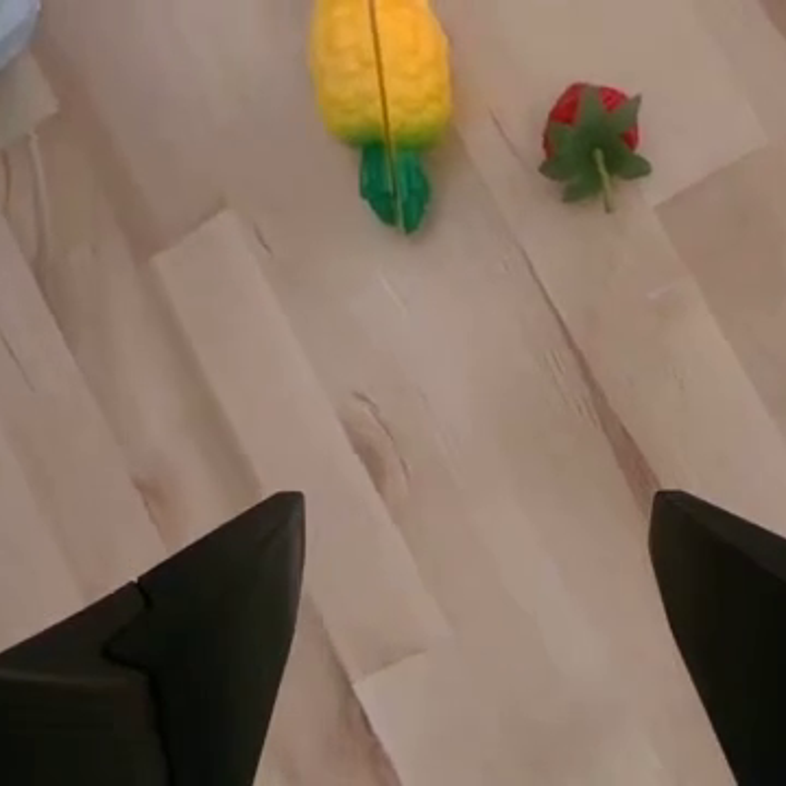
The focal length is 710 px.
Query: Say the gripper slides left. Does it end up farther from the pineapple at [380, 77]?
Result: No
Query: From the pineapple at [380, 77] to the small strawberry at [590, 132]: what is the 3D move in camera-relative left/right, up/down and forward/back?
Result: 6.8 centimetres to the right, 1.8 centimetres down, 0.0 centimetres back
